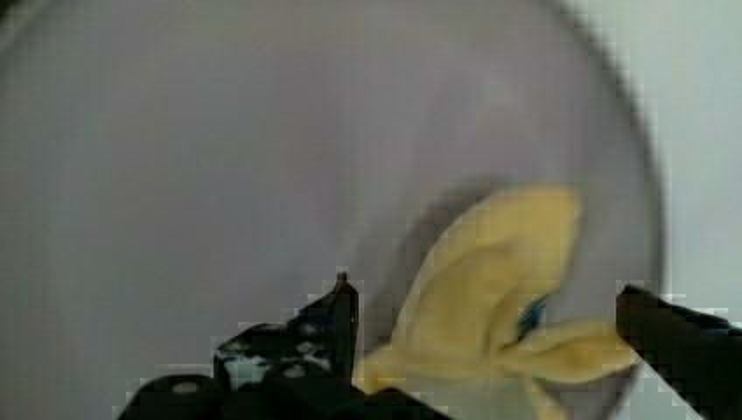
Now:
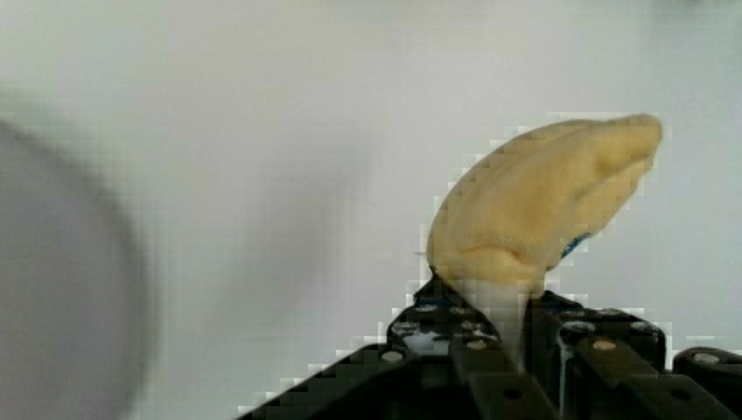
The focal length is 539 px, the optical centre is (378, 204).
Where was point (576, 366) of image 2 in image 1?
on the gripper
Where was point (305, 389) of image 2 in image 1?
on the gripper
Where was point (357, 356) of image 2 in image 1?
on the gripper
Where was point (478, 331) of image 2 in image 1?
on the gripper
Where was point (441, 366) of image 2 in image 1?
on the gripper
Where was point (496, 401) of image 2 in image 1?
on the gripper
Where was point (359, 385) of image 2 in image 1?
on the gripper
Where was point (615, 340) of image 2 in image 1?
on the gripper
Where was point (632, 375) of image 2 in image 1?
on the gripper
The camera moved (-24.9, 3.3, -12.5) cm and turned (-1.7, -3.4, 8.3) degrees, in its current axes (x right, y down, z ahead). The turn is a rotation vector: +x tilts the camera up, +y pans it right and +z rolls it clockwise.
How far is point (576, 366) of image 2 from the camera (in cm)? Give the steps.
Same point in image 1: it moves with the camera, so can't triangulate
Depth by eye ≈ 11.7 cm
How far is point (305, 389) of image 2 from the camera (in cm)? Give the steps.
Same point in image 1: it moves with the camera, so can't triangulate
Depth by eye ≈ 9.8 cm
